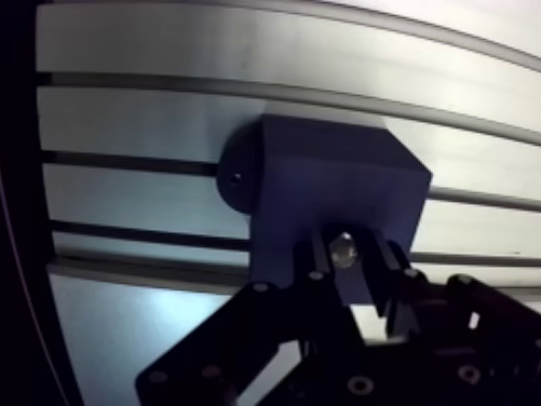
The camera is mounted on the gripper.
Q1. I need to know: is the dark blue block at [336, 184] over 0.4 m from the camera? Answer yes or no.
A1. no

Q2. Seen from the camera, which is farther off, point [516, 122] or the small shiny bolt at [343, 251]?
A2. point [516, 122]

